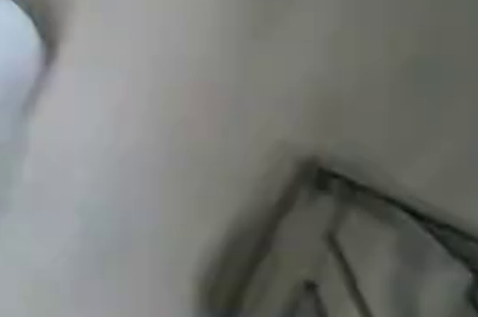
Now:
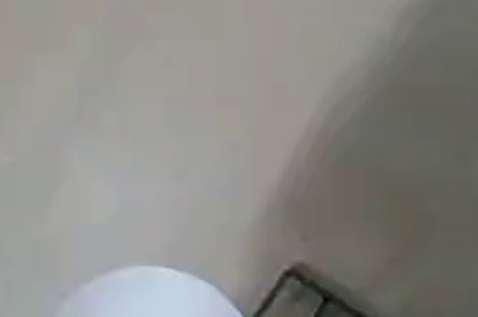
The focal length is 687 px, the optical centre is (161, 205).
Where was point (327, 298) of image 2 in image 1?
[353, 187]
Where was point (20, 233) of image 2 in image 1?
[0, 173]
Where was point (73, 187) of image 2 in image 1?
[52, 112]
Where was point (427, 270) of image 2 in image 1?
[450, 137]
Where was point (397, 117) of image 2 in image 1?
out of view
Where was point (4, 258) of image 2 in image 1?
out of view
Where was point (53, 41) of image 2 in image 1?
out of view
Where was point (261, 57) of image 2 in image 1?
out of view
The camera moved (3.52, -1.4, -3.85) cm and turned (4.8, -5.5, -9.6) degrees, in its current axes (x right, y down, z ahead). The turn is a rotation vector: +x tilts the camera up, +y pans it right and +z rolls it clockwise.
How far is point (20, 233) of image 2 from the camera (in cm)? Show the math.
Match in image 1: (0, 173)
Lens distortion: small
Without the rotation = (0, 173) rotated by (-4.8, 5.5, 9.6) degrees = (71, 210)
Shift in x = 71 − 20 = 51 px
Pixels from centre = 71 − 161 = -90 px
Depth = (focal length × move right − pixels from centre × move ahead) ÷ shift = (687 × 3.52 − (-90) × (-3.85)) ÷ 51 = (2418.24 − 346.5) ÷ 51 = 2071.74 ÷ 51 = 40.6 cm
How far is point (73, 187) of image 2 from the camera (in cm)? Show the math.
Match in image 1: (52, 112)
Lens distortion: small
Without the rotation = (52, 112) rotated by (-4.8, 5.5, 9.6) degrees = (131, 159)
Shift in x = 131 − 73 = 58 px
Pixels from centre = 131 − 161 = -30 px
Depth = (focal length × move right − pixels from centre × move ahead) ÷ shift = (687 × 3.52 − (-30) × (-3.85)) ÷ 58 = (2418.24 − 115.5) ÷ 58 = 2302.74 ÷ 58 = 39.7 cm
